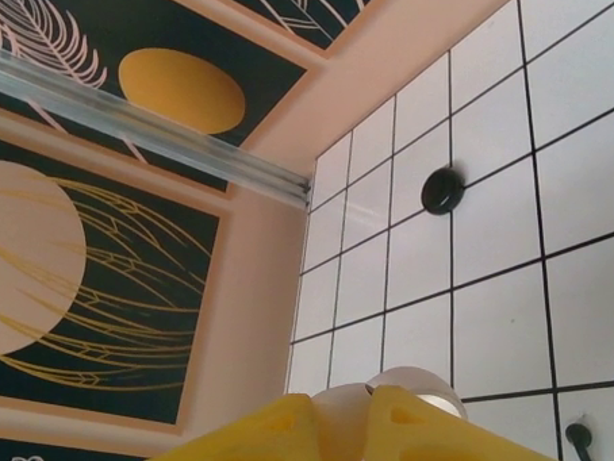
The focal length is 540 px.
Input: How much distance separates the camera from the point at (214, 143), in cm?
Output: 84.4 cm
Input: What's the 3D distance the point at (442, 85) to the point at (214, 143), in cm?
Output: 38.5 cm
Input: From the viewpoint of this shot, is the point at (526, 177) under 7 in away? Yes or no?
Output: no
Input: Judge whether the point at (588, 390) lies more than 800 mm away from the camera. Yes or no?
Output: no
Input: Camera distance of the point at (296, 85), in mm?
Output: 715 mm
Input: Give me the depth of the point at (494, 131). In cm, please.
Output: 50.2 cm
